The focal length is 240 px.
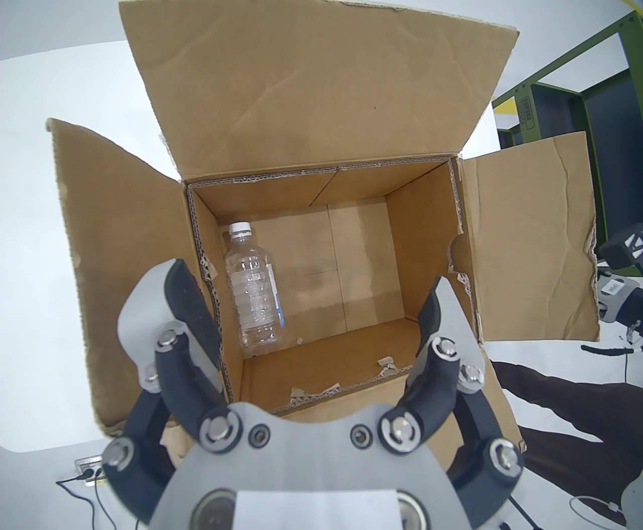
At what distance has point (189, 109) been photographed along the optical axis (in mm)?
166

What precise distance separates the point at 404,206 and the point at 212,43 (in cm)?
32.3

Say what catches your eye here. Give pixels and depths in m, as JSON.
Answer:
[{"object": "box", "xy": [421, 250], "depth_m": 0.362}]

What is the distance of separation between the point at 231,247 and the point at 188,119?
18.9 centimetres

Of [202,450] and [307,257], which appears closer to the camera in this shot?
[202,450]

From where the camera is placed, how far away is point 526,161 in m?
0.248

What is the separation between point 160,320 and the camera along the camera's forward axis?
0.277 ft

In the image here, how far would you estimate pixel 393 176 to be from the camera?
307 millimetres

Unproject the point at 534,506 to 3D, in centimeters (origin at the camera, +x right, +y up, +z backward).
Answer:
(133.8, -144.2, -122.7)

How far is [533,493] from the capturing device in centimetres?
124.5

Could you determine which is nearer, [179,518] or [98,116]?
[179,518]

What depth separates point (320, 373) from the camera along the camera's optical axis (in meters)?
0.291

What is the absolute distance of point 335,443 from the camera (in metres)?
0.056

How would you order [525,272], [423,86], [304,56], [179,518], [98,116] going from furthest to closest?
[98,116], [525,272], [423,86], [304,56], [179,518]

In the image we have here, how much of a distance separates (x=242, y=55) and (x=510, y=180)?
291mm

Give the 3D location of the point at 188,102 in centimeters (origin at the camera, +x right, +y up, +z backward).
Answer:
(-8.7, 11.6, -16.2)

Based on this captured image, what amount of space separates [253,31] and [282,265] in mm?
285

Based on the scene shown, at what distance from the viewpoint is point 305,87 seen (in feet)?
0.576
